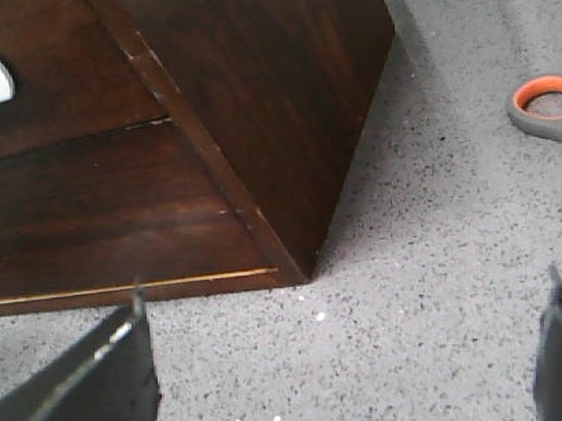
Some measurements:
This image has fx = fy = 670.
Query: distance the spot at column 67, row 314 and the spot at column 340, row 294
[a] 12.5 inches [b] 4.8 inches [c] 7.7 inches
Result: c
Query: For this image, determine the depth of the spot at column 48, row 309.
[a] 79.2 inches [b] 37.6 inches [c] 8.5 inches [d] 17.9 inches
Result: d
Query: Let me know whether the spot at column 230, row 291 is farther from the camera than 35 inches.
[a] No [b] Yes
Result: a
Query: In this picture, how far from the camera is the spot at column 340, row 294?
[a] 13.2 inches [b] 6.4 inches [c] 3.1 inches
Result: a
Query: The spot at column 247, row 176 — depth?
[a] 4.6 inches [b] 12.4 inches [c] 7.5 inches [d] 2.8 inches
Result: b
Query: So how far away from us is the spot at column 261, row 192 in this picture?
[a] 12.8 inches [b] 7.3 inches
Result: a
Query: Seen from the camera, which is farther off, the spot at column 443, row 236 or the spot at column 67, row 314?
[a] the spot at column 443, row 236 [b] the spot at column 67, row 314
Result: b
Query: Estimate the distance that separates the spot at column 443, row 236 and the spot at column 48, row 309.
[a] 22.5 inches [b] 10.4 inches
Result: b
